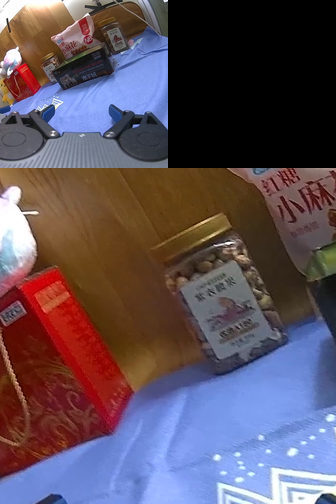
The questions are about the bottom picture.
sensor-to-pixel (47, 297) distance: 42.4 centimeters
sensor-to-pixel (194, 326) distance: 41.2 centimeters
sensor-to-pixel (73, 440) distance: 44.3 centimeters
